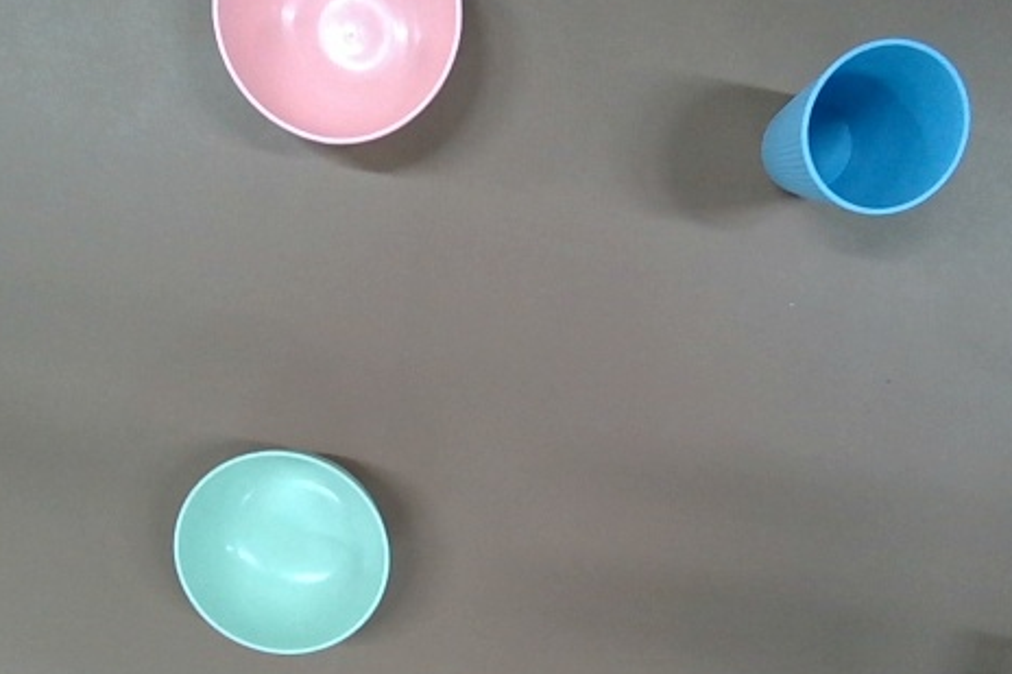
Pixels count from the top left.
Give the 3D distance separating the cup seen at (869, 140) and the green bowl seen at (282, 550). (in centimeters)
45.2 centimeters.

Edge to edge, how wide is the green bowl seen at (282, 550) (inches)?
5.4 inches.

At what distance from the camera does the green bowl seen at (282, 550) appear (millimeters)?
577 millimeters.

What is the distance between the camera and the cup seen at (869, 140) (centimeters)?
49.5 centimeters.

